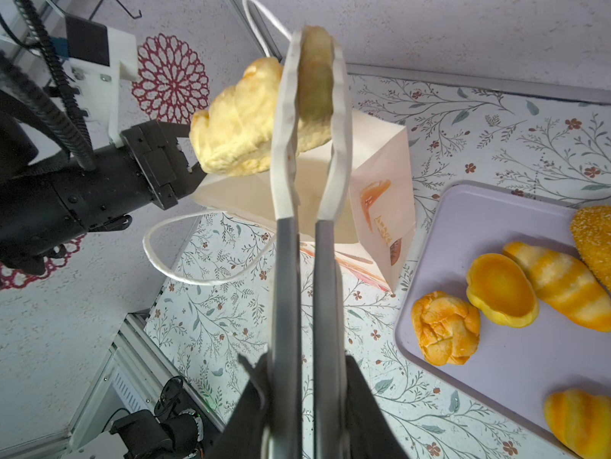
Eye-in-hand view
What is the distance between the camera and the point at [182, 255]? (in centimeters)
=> 62.8 cm.
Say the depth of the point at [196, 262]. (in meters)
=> Its depth is about 0.605 m.
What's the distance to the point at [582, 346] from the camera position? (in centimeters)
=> About 31.3 cm.
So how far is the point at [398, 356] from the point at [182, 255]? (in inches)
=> I'd say 20.3 in.
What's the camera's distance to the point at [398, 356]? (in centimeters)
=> Around 39.1 cm.
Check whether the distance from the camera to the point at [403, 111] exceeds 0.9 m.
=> No.
